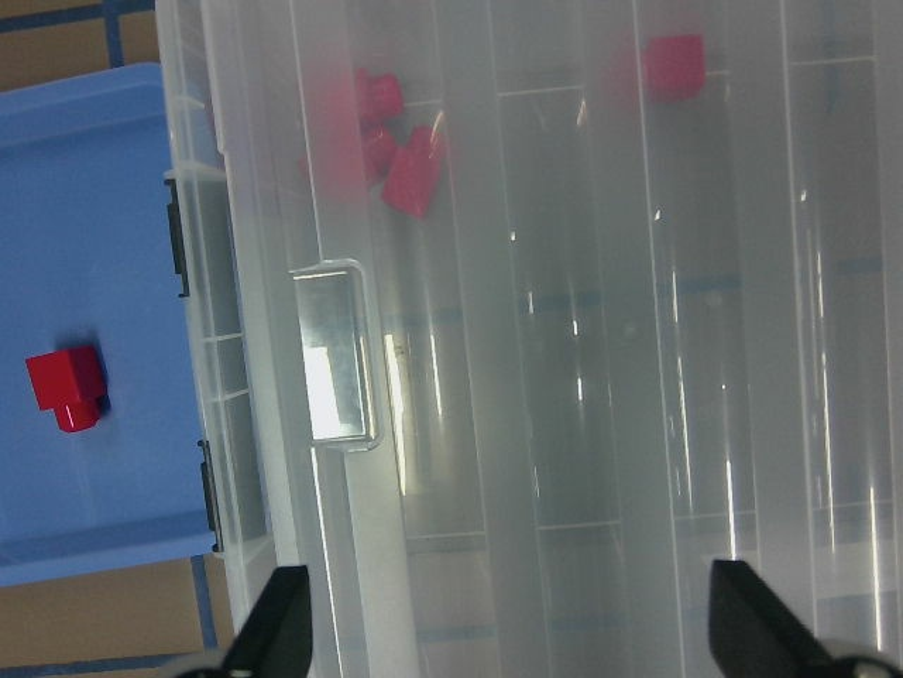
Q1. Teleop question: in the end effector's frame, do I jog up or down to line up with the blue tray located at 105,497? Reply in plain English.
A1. For pointing at the blue tray located at 105,497, the required vertical shift in the end effector's frame is down.

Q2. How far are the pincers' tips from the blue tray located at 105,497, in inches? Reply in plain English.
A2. The straight-line distance between the gripper tips and the blue tray located at 105,497 is 16.7in.

